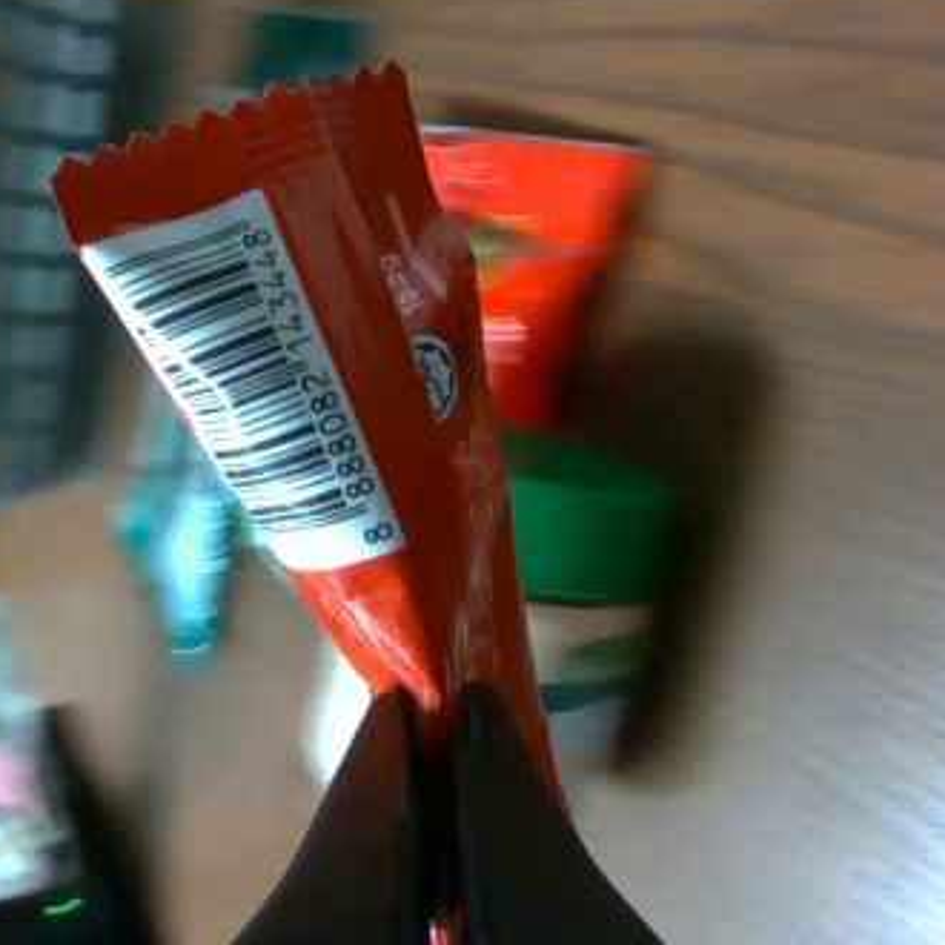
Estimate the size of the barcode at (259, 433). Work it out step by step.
True size ≈ 3.3 cm
Endpoints: (172, 224), (315, 567)
Size in pixels = √((315 - 172)² + (567 - 224)²) = 372 px
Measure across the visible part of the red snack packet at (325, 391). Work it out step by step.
True size ≈ 5.6 cm
Endpoints: (222, 119), (449, 716)
Size in pixels = √((449 - 222)² + (716 - 119)²) = 639 px
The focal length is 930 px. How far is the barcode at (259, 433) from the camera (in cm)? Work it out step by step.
Distance = focal length × true size / size in pixels = 930 × 3.3 / 372 = 8.2 cm
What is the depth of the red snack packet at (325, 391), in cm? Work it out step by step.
Distance = focal length × true size / size in pixels = 930 × 5.6 / 639 = 8.2 cm
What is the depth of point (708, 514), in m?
0.209
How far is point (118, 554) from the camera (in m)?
0.594
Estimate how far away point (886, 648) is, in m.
0.172
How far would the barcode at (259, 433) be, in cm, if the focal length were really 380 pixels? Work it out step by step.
Distance = focal length × true size / size in pixels = 380 × 3.3 / 372 = 3.4 cm
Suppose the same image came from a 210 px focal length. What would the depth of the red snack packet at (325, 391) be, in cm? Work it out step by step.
Distance = focal length × true size / size in pixels = 210 × 5.6 / 639 = 1.8 cm
